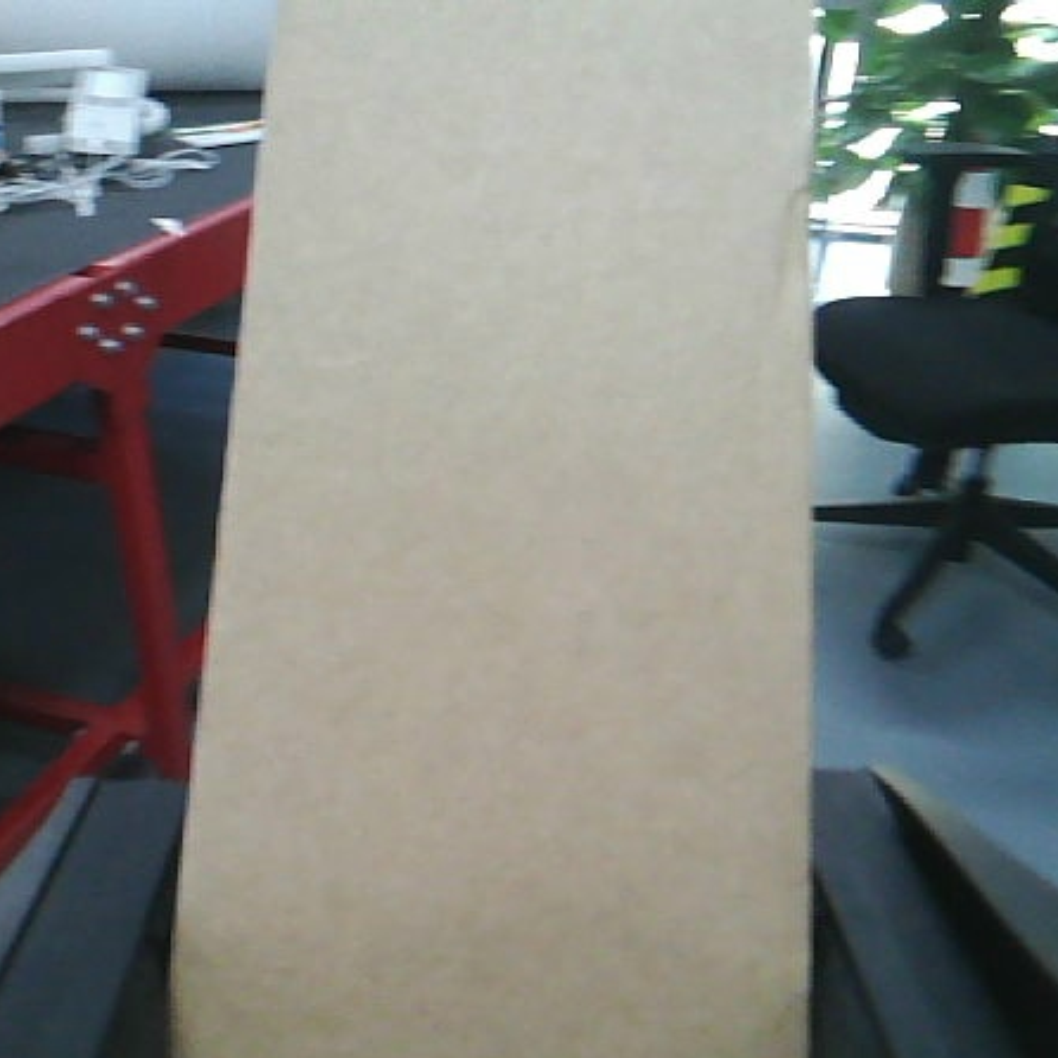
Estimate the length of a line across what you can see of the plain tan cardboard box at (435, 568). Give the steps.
Actual span ≈ 4.7 cm
Edge pixels: (216, 566), (809, 572)
Span in the image = √((809 − 216)² + (572 − 566)²) = 593 px
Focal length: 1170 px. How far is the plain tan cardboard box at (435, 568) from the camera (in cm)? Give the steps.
Distance from the camera = focal length × actual span / span in the image = 1170 × 4.7 / 593 = 9.3 cm
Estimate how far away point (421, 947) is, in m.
0.087
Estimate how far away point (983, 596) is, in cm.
209.4
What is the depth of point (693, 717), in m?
0.089
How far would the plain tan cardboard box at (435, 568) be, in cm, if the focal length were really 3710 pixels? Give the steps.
Distance from the camera = focal length × actual span / span in the image = 3710 × 4.7 / 593 = 29.4 cm
